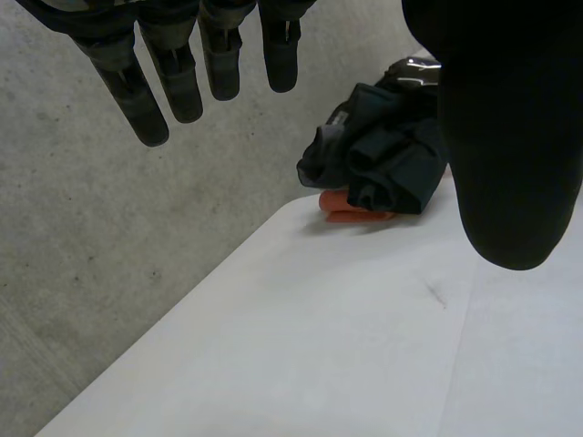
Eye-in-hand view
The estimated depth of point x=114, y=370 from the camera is 58.1 cm.
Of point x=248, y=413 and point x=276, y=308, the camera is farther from point x=276, y=308.
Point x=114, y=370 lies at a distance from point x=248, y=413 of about 33.2 cm.
